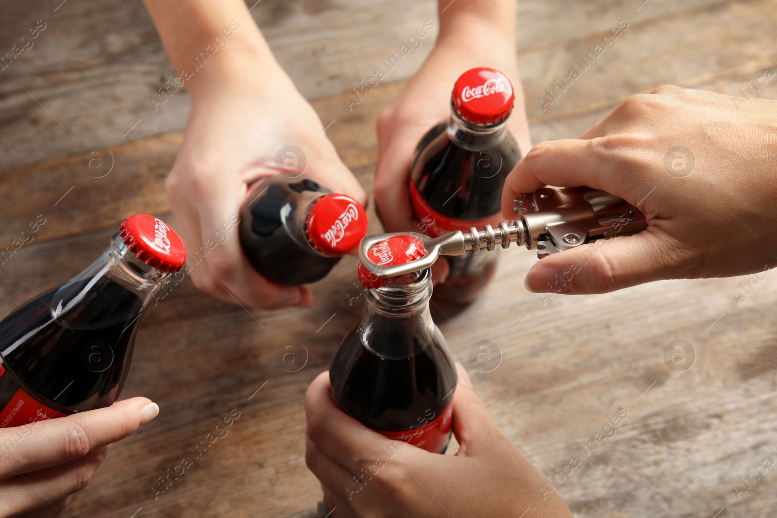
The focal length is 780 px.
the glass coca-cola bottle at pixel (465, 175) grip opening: 5.0 cm
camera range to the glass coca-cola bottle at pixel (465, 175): 42.6 cm
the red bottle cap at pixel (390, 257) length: 3.1 cm
